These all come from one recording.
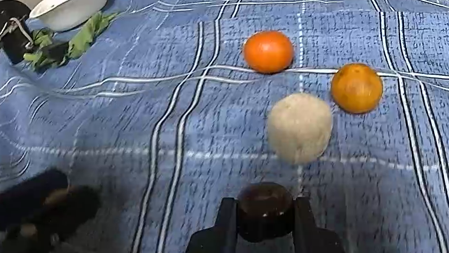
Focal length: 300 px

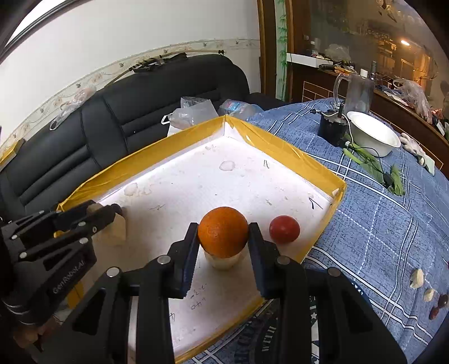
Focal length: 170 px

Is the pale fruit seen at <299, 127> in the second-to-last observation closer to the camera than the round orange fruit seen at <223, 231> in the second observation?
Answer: No.
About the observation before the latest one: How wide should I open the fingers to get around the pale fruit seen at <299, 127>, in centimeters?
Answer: 3.4 centimeters.
